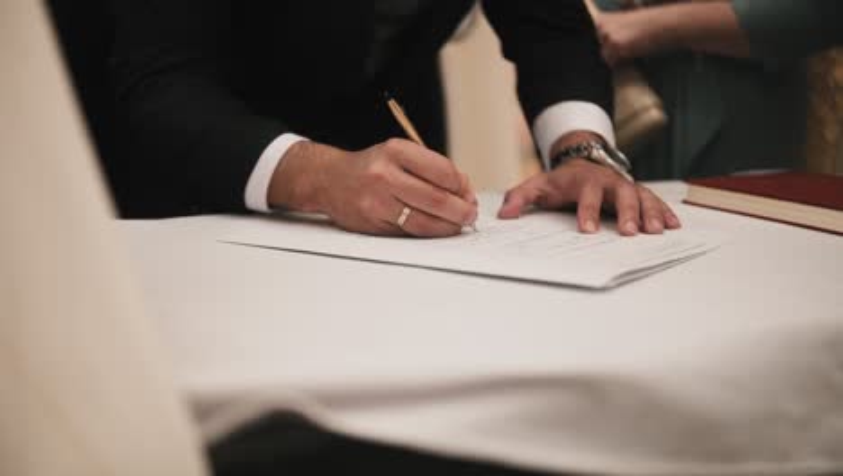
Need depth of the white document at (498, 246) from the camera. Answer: 69.9 cm
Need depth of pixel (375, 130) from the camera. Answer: 99.5 cm
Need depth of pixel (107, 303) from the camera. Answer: 47.1 cm
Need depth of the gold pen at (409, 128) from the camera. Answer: 79.1 cm
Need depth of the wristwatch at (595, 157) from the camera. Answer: 86.7 cm
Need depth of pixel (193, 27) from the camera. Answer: 84.6 cm
